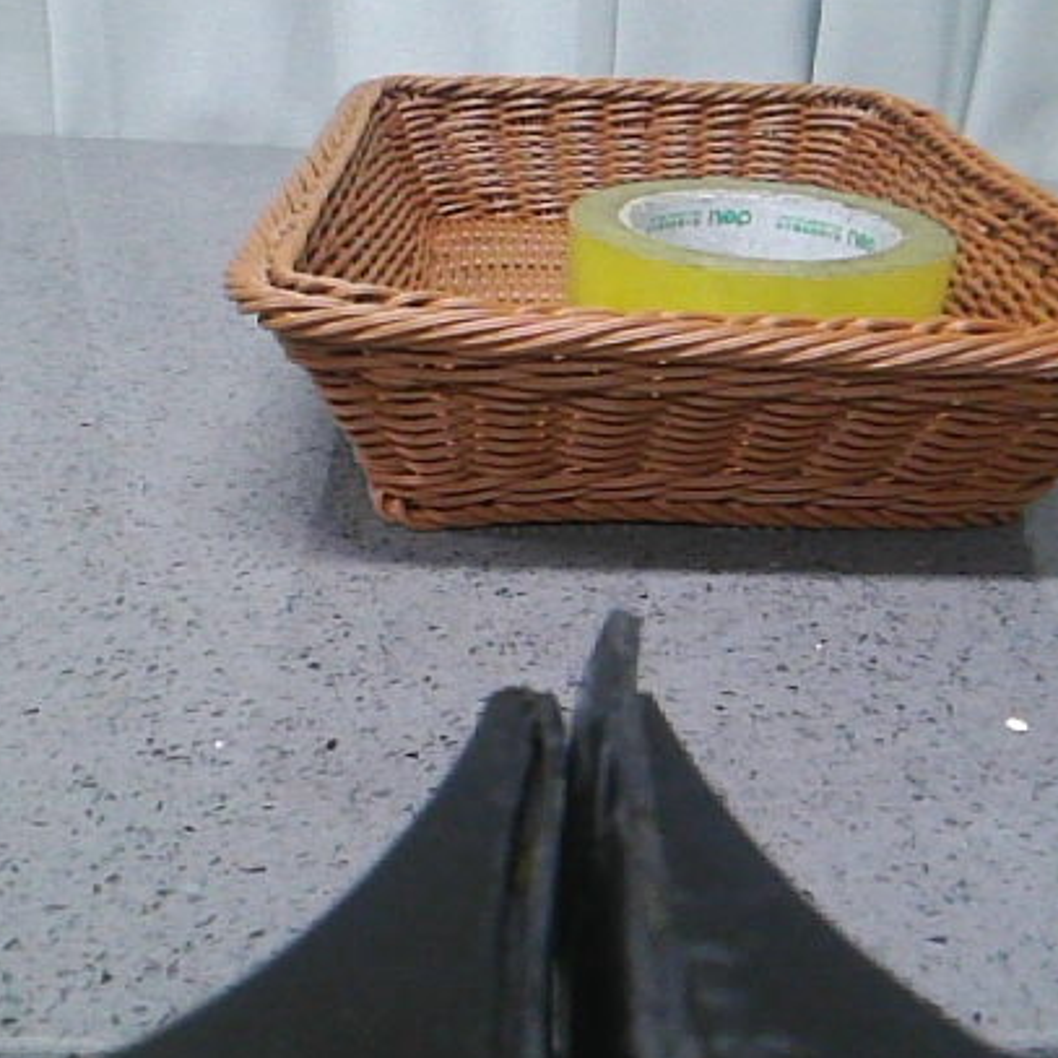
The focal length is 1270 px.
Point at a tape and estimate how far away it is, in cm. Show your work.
Pixel: (638, 237)
Edge pixels: (569, 242), (954, 253)
Apparent span = sqrt((954 - 569)^2 + (253 - 242)^2) = 385 px
Actual span ≈ 10.5 cm
Depth = focal length * actual span / apparent span = 1270 * 10.5 / 385 = 34.6 cm
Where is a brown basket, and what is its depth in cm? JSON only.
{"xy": [492, 401], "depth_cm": 28.9}
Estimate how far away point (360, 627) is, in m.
0.282
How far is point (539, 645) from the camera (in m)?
0.279
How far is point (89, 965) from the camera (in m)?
0.195
